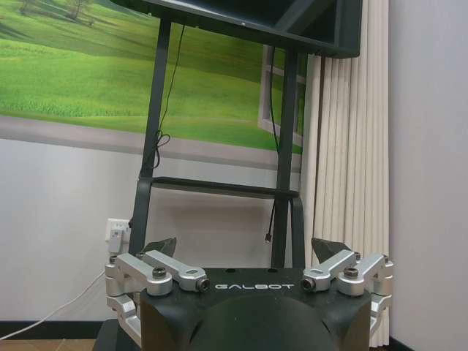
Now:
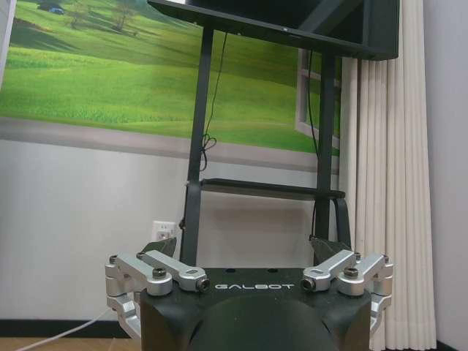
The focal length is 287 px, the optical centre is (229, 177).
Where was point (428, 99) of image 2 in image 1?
[391, 98]
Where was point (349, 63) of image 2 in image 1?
[313, 61]
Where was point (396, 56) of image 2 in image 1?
[358, 55]
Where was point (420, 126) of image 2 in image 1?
[381, 126]
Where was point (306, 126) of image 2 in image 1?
[269, 124]
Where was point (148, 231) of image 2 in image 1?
[102, 229]
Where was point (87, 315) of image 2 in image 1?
[35, 316]
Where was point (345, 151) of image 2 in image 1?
[307, 149]
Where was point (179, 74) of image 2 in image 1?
[138, 67]
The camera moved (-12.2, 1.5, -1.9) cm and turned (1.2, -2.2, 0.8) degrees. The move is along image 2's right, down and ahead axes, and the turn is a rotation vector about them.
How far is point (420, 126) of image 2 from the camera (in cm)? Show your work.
Match in image 1: (381, 126)
Lens distortion: small
Without the rotation = (381, 126) rotated by (-1.2, 2.2, -0.8) degrees = (394, 129)
Parallax in x = 394 - 420 = -26 px
Pixels from centre = 394 - 229 = 165 px
Depth = (focal length * move right - pixels from centre * move ahead) / parallax = (287 * (-12.2) - 165 * (-1.9)) / (-26) = (-3501.4 - (-313.5)) / (-26) = -3187.9 / (-26) = 122.6 cm
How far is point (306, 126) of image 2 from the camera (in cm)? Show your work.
Match in image 1: (269, 124)
Lens distortion: small
Without the rotation = (269, 124) rotated by (-1.2, 2.2, -0.8) degrees = (279, 129)
Parallax in x = 279 - 306 = -27 px
Pixels from centre = 279 - 229 = 50 px
Depth = (focal length * move right - pixels from centre * move ahead) / parallax = (287 * (-12.2) - 50 * (-1.9)) / (-27) = (-3501.4 - (-95)) / (-27) = -3406.4 / (-27) = 126.2 cm
